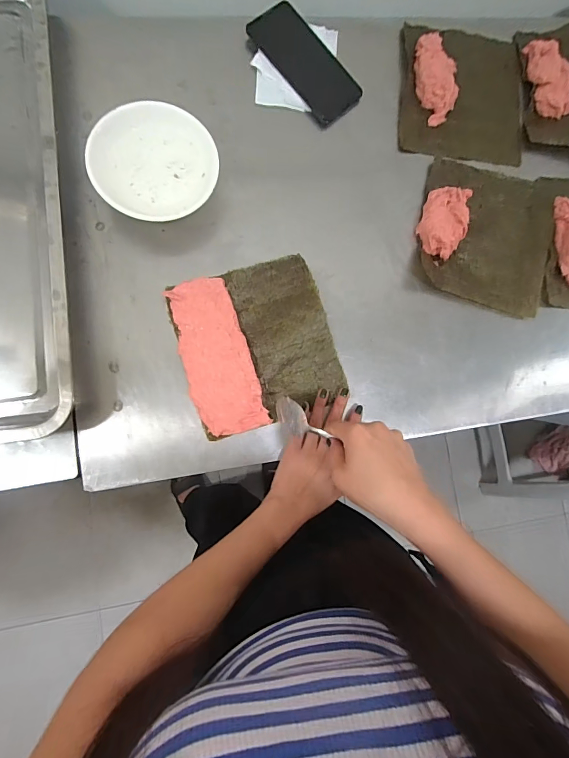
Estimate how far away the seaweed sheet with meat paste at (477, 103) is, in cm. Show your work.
Edges: (459, 31), (459, 160)
Real span ≈ 18.4 cm
Span in the image = 160 - 31 = 129 px
Focal length ≈ 380 px
Depth = focal length × real span / span in the image = 380 × 18.4 / 129 = 54.2 cm
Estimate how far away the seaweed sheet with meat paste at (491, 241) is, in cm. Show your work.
Edges: (424, 203), (553, 238)
Real span ≈ 18.3 cm
Span in the image = √((553 - 424)² + (238 - 203)²) = 134 px
Depth = focal length × real span / span in the image = 380 × 18.3 / 134 = 51.9 cm
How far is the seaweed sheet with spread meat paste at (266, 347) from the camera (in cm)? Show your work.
Edges: (225, 273), (272, 422)
Real span ≈ 19.4 cm
Span in the image = √((272 - 225)² + (422 - 273)²) = 156 px
Depth = focal length × real span / span in the image = 380 × 19.4 / 156 = 47.3 cm
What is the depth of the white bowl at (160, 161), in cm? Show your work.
Edges: (84, 161), (219, 161)
Real span ≈ 16.3 cm
Span in the image = 219 - 84 = 135 px
Depth = focal length × real span / span in the image = 380 × 16.3 / 135 = 45.9 cm
